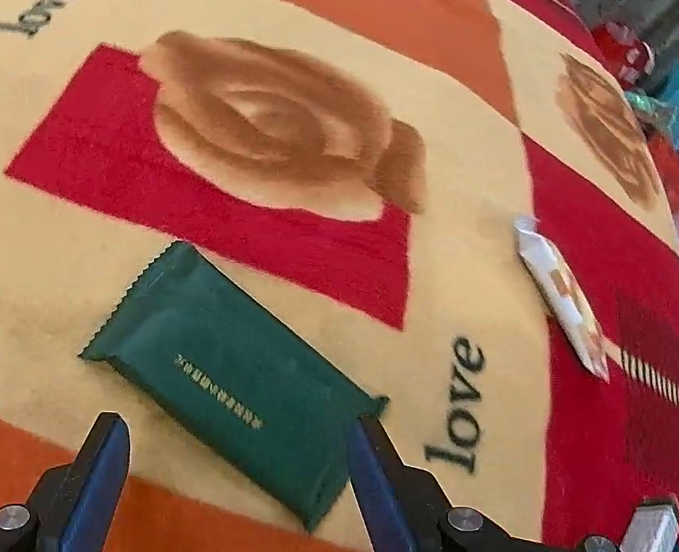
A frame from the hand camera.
> the camera and the spot at pixel (x=519, y=149) less than 20 cm apart?
A. Yes
B. No
B
> Depth reading at the spot at pixel (x=119, y=130)?
A. 35.5 cm
B. 73.7 cm
C. 153.0 cm
D. 17.1 cm
D
> If you measured from the camera, would the spot at pixel (x=558, y=90) or the spot at pixel (x=174, y=435) be closer?
A. the spot at pixel (x=558, y=90)
B. the spot at pixel (x=174, y=435)
B
> How much more distant than the spot at pixel (x=358, y=523) is the spot at pixel (x=608, y=481)?
A. 6.2 cm
B. 3.3 cm
C. 11.5 cm
A
> How far does the spot at pixel (x=345, y=290) lie from the point of view of this shot?
A. 10.3 cm
B. 18.1 cm
B
